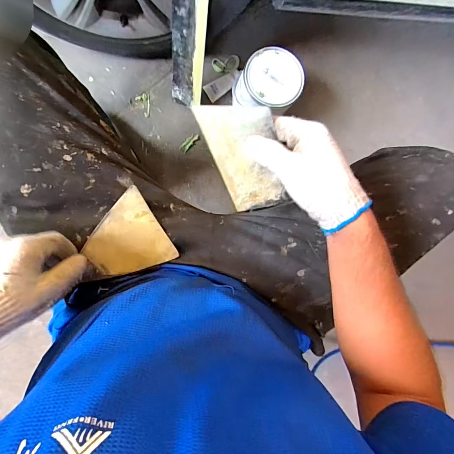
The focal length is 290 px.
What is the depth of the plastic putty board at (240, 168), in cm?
32.8
